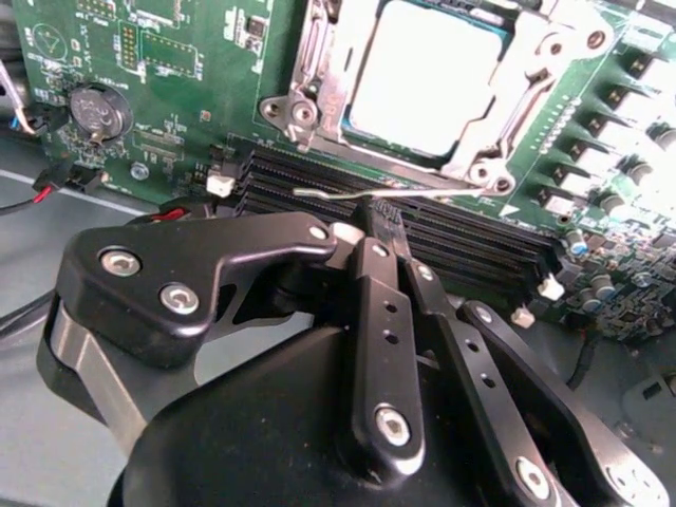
- the depth at the coin battery located at (97, 111)?
- 6.3 inches
- How far does the shiny cpu cover located at (523, 73) lie from the point of view of this shot?
- 5.2 inches
- I'd like the distance from the camera to the spot at pixel (188, 287).
- 3.0 inches
- What depth would a depth sensor at the camera report for the spot at pixel (541, 78)?
- 5.3 inches
- Find the distance between the spot at pixel (390, 356) and the camera.
- 3.1 inches
- Estimate the distance between the camera and the spot at pixel (462, 189).
- 6.5 inches
- depth check: the spot at pixel (168, 300) beyond the spot at pixel (31, 341)? Return a boolean.
- false
